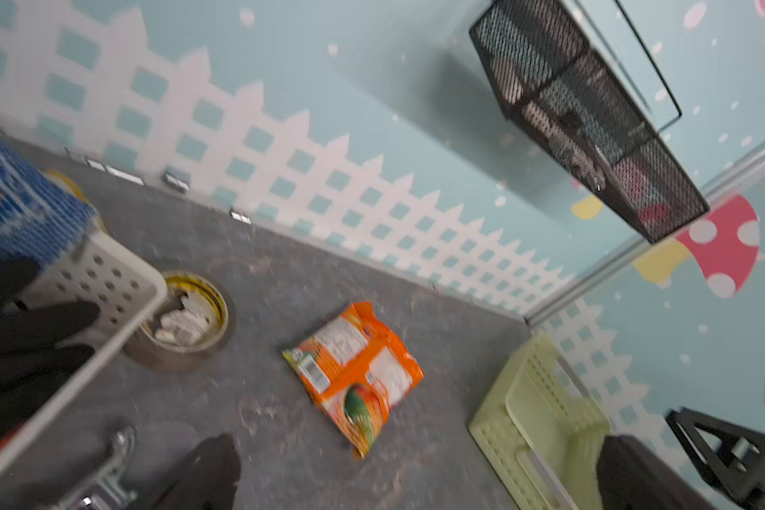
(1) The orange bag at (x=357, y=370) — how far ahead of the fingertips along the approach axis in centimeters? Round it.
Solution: 28cm.
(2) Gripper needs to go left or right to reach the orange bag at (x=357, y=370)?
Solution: Left.
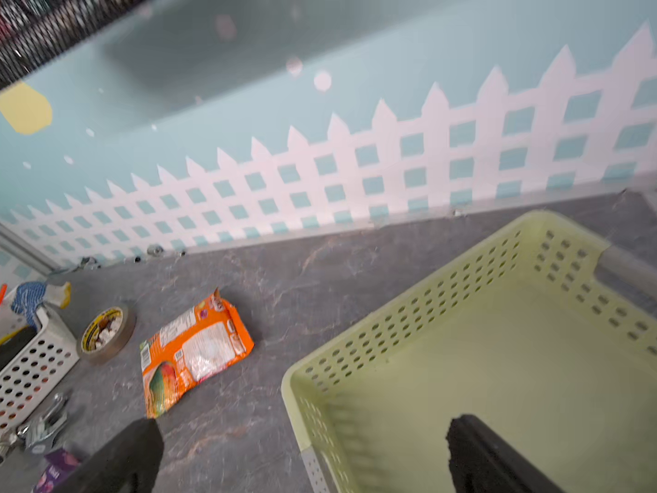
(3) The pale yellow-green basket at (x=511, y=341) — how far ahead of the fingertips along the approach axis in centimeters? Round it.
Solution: 19cm.
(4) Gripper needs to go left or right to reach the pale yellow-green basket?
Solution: Right.
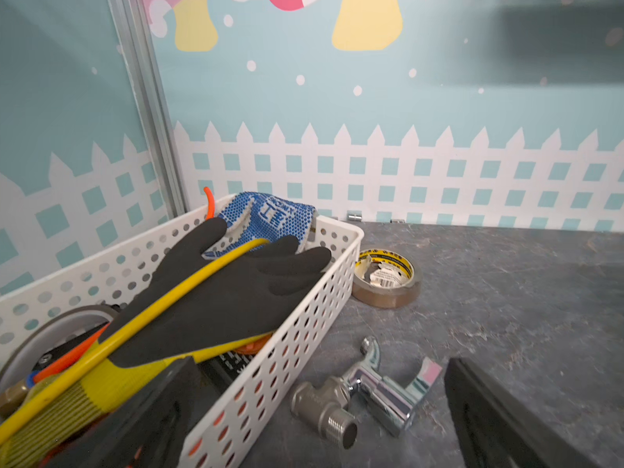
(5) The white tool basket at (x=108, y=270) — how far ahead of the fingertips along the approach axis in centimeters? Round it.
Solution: 15cm.
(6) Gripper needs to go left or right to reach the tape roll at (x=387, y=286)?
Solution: Right.
